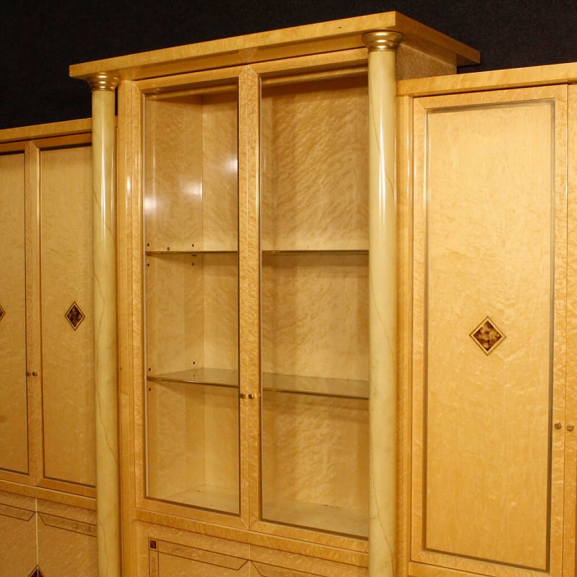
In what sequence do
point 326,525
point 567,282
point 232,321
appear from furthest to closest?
point 232,321
point 326,525
point 567,282

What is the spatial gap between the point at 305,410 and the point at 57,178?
4.58ft

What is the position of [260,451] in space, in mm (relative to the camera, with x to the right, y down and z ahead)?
(-95, 548, 2537)

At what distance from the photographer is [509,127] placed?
2141 millimetres

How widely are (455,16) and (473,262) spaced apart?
1.01 meters

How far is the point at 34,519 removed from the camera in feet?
10.5

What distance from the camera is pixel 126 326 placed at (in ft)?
9.09

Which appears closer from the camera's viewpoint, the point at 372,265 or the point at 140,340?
the point at 372,265

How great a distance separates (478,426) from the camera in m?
2.21

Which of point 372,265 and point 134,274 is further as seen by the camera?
point 134,274

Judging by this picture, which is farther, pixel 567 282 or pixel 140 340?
pixel 140 340

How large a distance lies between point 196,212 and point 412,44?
107 cm

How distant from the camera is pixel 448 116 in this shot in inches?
87.3

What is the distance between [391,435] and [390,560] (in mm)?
366

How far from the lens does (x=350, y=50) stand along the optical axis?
232cm

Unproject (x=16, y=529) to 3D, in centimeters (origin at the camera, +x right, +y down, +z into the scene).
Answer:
(-118, 105, 327)

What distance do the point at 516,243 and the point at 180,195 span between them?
131cm

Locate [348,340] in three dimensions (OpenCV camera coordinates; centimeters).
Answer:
(22, 19, 272)

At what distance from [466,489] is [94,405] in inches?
59.5

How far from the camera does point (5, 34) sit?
3965 mm

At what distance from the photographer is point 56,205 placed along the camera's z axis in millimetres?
3098

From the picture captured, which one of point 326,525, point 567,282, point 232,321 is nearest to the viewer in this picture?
point 567,282

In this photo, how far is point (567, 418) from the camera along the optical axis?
6.89 ft
